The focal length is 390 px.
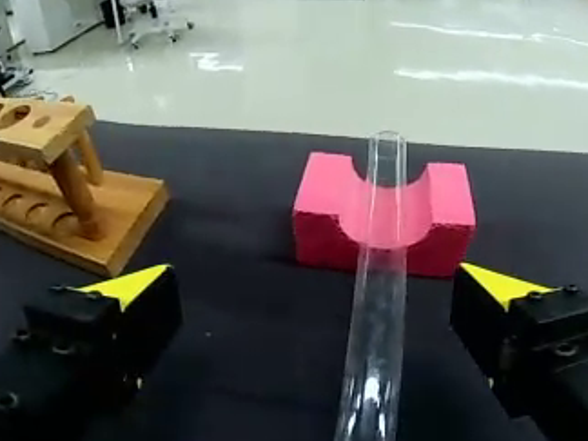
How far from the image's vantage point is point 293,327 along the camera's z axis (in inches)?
6.52

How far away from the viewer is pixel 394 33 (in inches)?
101.12

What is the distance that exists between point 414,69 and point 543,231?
2230 millimetres

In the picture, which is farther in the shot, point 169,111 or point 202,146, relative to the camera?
point 169,111

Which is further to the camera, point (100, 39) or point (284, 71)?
point (100, 39)

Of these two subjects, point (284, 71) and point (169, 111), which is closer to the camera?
point (169, 111)

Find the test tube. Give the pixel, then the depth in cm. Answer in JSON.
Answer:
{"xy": [367, 349], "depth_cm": 14.1}

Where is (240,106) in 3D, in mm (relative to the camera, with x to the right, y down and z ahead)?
(-285, -587, 1924)

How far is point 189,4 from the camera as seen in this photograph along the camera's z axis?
3.495 meters

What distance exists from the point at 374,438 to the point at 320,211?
9.5 centimetres

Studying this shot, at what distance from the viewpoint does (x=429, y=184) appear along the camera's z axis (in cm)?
17.0

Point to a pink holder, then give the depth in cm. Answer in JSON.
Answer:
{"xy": [322, 222], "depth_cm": 16.6}

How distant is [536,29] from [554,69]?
84.6cm

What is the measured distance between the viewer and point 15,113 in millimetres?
157

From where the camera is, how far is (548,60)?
2171 mm

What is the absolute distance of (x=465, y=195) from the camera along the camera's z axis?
16.0 centimetres

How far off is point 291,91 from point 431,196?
197.1cm

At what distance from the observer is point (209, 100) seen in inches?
78.37

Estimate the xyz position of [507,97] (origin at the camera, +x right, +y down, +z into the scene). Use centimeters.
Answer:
(120.8, -65.4, 184.7)
